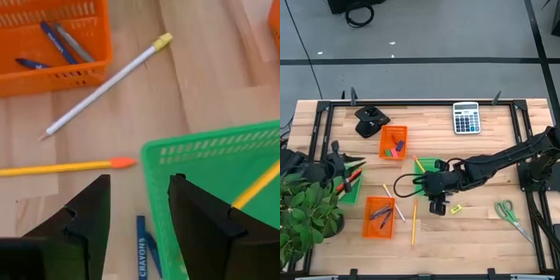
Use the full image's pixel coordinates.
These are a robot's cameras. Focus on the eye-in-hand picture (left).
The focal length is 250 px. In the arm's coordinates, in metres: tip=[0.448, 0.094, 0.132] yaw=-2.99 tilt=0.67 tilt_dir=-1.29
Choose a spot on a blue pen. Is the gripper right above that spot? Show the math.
Blue pen: at (143, 248)
Going straight down, the gripper lands at: (146, 203)
Offset right in the image ≈ -0.004 m
Offset up in the image ≈ -0.039 m
Image right, in the arm's axes = (cos(yaw), sin(yaw)) = (cos(-2.99), sin(-2.99)) = (-0.989, -0.151)
Image up, in the arm's axes = (-sin(yaw), cos(yaw)) = (0.151, -0.989)
Move = offset right × image right + offset up × image up = -0.004 × (-0.989, -0.151) + (-0.039) × (0.151, -0.989) = (-0.002, 0.039) m
New position = tip + move = (0.448, 0.094) + (-0.002, 0.039) = (0.446, 0.133) m
Length of the move = √((-0.002)² + 0.039²) = 0.039 m
Lined up (within 0.02 m)? 0.039 ≥ 0.02, so no
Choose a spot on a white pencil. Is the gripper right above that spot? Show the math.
White pencil: at (106, 86)
Going straight down, the gripper lands at: (146, 203)
Offset right in the image ≈ -0.039 m
Offset up in the image ≈ 0.121 m
Image right, in the arm's axes = (cos(yaw), sin(yaw)) = (cos(-2.99), sin(-2.99)) = (-0.989, -0.151)
Image up, in the arm's axes = (-sin(yaw), cos(yaw)) = (0.151, -0.989)
Move = offset right × image right + offset up × image up = -0.039 × (-0.989, -0.151) + 0.121 × (0.151, -0.989) = (0.057, -0.114) m
New position = tip + move = (0.448, 0.094) + (0.057, -0.114) = (0.505, -0.020) m
Length of the move = √(0.057² + (-0.114)²) = 0.127 m
Lined up (within 0.02 m)? 0.127 ≥ 0.02, so no
